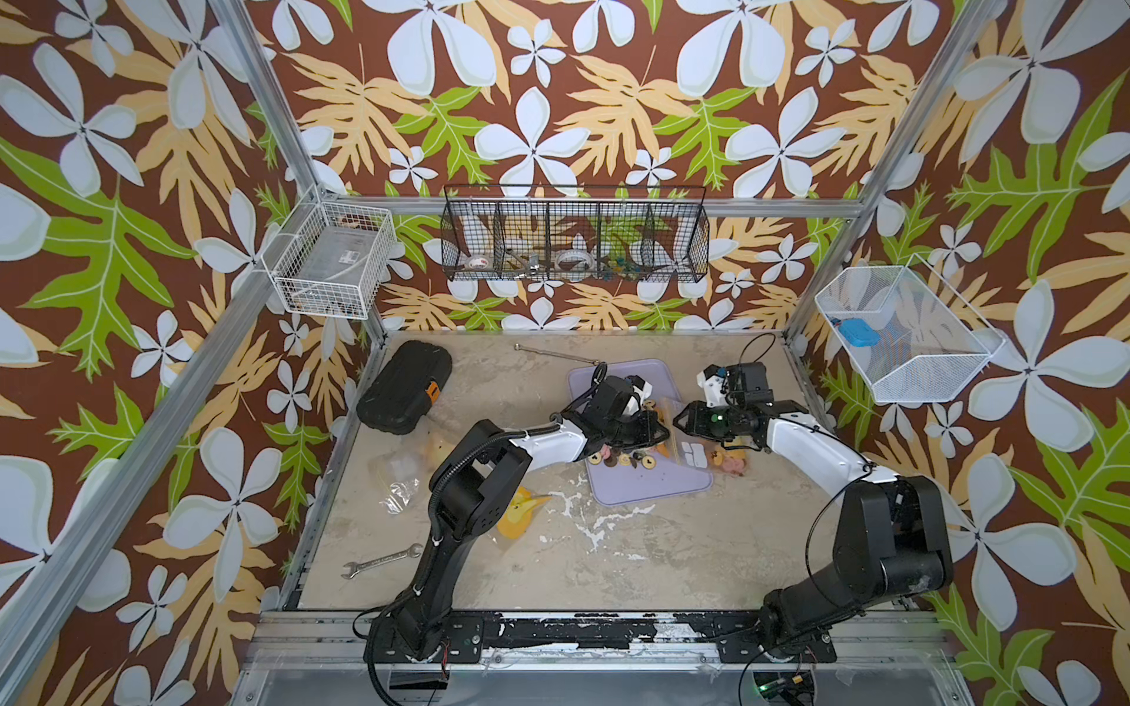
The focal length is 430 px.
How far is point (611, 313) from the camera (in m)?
1.22
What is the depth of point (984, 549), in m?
0.68
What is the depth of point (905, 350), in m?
0.84
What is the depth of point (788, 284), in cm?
114.5
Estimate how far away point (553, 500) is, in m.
0.92
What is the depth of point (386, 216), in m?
0.92
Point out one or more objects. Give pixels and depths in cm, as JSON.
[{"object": "ziploc bag with yellow cookies", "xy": [391, 471], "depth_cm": 92.6}, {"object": "black hard case", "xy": [409, 382], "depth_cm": 103.8}, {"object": "small metal wrench", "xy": [356, 566], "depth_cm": 82.7}, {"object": "white wire basket", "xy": [329, 259], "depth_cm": 87.0}, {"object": "white mesh basket", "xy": [931, 344], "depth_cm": 78.6}, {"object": "black base mounting rail", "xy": [738, 636], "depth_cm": 74.2}]
